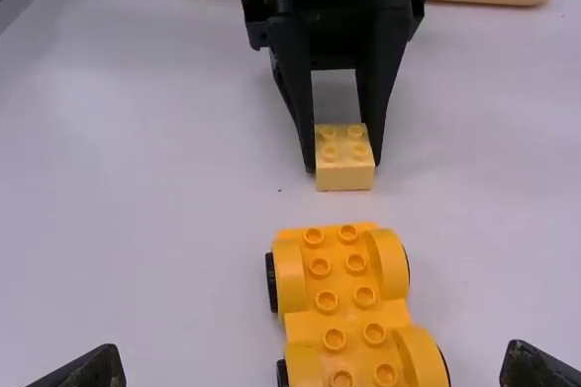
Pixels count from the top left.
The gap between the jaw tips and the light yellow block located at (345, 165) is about 0.137 metres.
